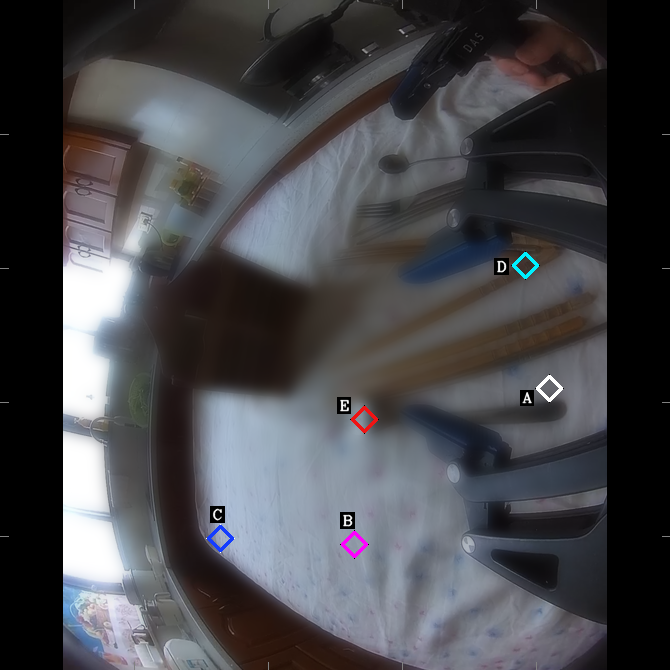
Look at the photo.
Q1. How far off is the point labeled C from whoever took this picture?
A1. Estimated at 14.3 in.

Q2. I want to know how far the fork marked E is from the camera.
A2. The depth is 8.1 in.

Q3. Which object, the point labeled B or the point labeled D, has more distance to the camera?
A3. Farther: the point labeled B

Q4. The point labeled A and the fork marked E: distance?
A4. Somewhere around 5.7 in.

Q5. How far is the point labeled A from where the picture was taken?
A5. Depth: 4.8 in.

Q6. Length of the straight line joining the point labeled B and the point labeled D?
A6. Just about 10.9 in.

